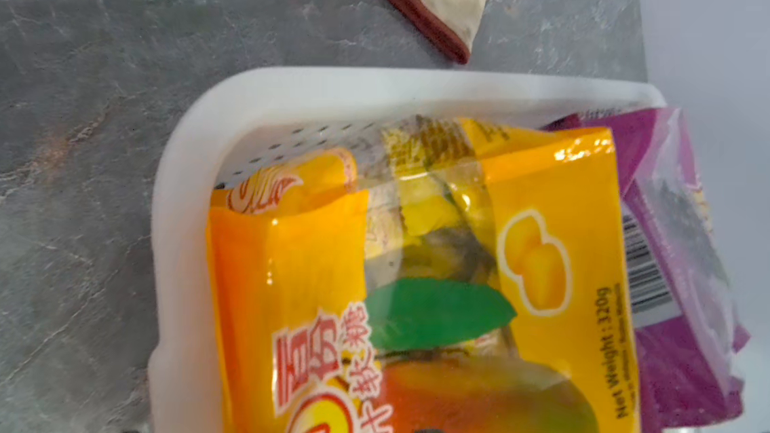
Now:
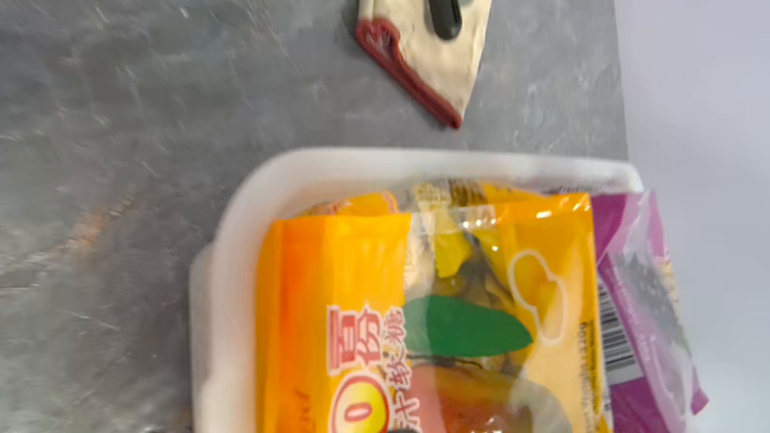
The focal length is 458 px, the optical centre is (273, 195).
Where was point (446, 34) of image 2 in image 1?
out of view
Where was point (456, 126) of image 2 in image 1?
[463, 61]
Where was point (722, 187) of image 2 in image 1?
[754, 131]
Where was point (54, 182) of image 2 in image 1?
[11, 97]
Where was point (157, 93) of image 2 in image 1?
[126, 6]
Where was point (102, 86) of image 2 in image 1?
out of view
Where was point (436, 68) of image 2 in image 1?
out of view
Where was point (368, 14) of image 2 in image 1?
out of view
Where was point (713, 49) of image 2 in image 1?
out of view
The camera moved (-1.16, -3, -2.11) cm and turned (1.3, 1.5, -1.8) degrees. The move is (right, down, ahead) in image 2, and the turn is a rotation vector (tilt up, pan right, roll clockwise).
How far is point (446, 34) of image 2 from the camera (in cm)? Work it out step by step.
Match in image 1: out of view, so can't triangulate
Depth ~ 33.1 cm
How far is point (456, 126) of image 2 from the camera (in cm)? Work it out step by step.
Match in image 1: (463, 61)
Lens distortion: small, but non-square pixels can throw off triangulation
Depth ~ 36.0 cm
